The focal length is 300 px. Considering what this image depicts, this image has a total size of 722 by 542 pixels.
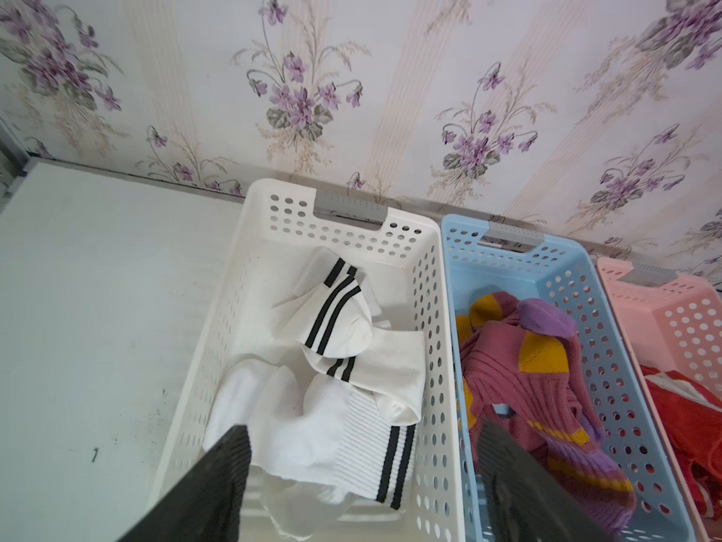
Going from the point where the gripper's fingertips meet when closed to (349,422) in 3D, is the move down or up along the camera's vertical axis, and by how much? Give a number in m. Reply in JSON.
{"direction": "down", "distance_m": 0.069}

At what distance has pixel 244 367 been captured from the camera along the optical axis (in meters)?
0.296

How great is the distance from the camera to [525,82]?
30.1cm

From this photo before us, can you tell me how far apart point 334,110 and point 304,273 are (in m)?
0.173

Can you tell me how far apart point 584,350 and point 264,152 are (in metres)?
0.449

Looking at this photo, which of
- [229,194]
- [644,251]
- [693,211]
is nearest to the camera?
[229,194]

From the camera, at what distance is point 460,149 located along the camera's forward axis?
36.3 centimetres

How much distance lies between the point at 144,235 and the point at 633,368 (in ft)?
1.815

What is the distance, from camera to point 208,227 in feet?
1.188

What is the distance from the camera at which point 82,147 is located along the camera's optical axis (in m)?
0.361

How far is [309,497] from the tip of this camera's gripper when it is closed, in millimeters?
190

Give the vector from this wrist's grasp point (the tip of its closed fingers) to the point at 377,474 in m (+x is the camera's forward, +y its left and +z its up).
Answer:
(0.159, -0.012, -0.109)

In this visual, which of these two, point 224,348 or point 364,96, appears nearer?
point 224,348

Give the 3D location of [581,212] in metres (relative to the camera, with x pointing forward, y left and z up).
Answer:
(0.451, -0.333, 0.082)

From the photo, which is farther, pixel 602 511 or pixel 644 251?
pixel 644 251

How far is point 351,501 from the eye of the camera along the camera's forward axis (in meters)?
0.248

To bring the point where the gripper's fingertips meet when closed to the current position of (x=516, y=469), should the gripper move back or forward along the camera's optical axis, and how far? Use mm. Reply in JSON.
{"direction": "back", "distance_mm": 23}

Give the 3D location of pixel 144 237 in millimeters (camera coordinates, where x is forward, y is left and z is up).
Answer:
(338, 239, 34)

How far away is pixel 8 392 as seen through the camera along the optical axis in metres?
0.255

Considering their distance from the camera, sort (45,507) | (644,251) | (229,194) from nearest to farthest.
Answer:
(45,507), (229,194), (644,251)

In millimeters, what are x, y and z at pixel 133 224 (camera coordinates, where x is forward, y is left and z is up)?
(342, 253, 48)

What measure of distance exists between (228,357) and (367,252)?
0.192 metres

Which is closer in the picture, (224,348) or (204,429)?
(204,429)

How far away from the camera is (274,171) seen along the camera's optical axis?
0.386 m

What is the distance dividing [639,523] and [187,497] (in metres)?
0.408

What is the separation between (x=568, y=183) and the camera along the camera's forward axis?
40.6 cm

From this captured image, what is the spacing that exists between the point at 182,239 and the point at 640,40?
1.617ft
